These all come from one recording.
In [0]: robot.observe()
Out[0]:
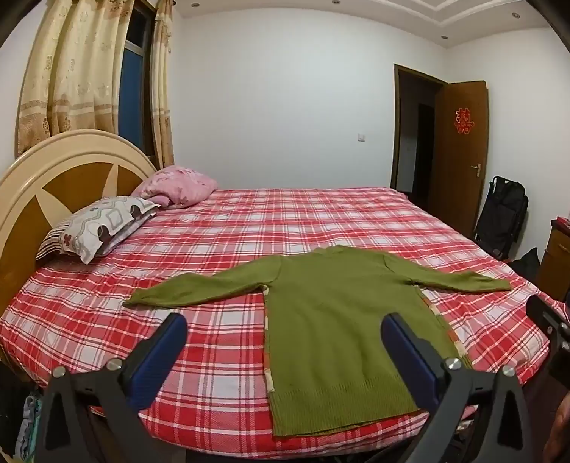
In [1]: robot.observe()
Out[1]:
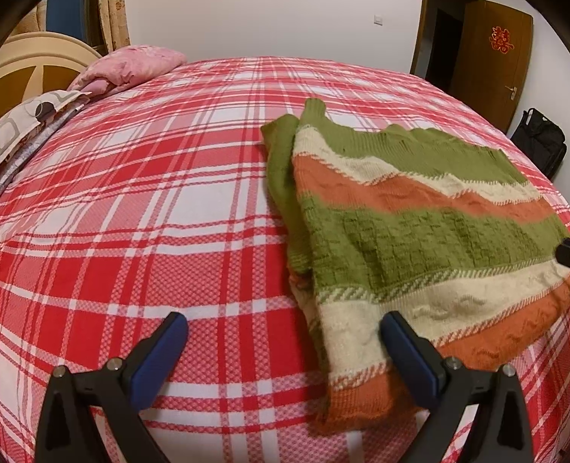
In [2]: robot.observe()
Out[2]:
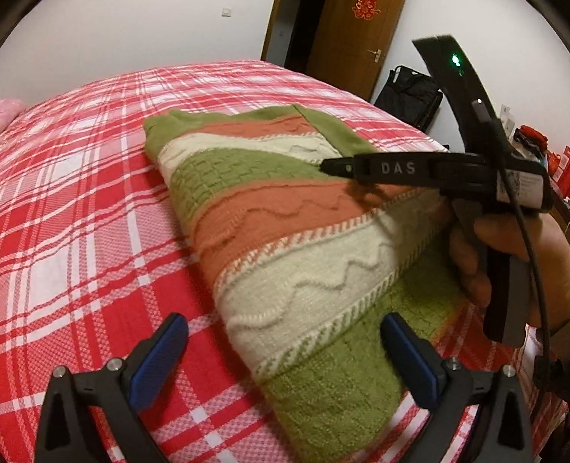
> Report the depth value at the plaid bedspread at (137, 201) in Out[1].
roughly 0.16 meters
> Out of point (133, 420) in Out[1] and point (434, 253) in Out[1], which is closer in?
point (133, 420) in Out[1]
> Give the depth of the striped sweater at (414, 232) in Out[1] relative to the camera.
roughly 0.12 meters
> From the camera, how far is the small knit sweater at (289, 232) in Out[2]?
roughly 0.10 meters
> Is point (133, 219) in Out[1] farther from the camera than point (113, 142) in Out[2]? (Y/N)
N
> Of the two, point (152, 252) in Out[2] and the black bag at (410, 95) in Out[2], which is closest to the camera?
point (152, 252) in Out[2]
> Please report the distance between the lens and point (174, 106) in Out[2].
roughly 0.31 meters
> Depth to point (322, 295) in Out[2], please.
roughly 0.09 meters
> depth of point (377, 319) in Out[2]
roughly 0.10 meters
